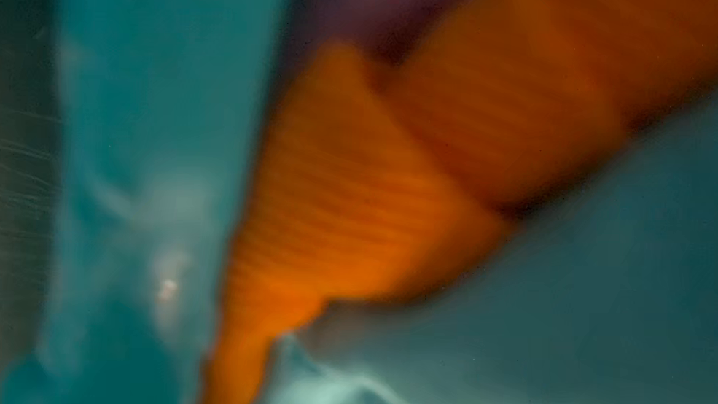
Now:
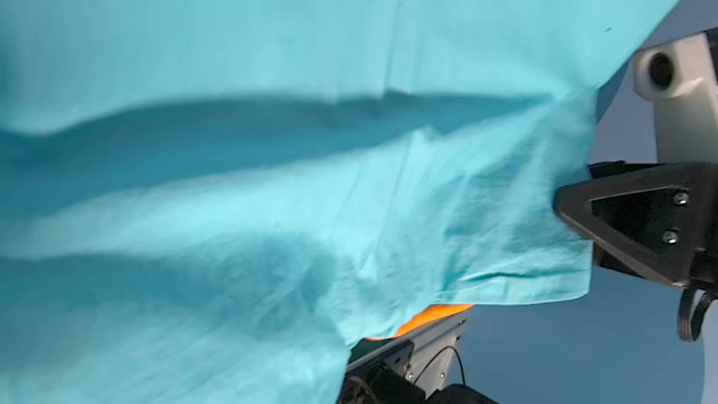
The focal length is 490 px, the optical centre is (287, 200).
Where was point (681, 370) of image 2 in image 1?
out of view
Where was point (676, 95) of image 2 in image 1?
out of view
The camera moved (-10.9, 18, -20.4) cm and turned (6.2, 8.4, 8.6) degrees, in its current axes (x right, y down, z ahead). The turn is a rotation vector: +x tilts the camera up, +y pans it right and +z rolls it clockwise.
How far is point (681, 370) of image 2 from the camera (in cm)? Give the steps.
In image 1: out of view, so can't triangulate
Estimated depth ~ 66.8 cm
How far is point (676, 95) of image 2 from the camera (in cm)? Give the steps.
In image 1: out of view, so can't triangulate
Estimated depth ~ 29.5 cm
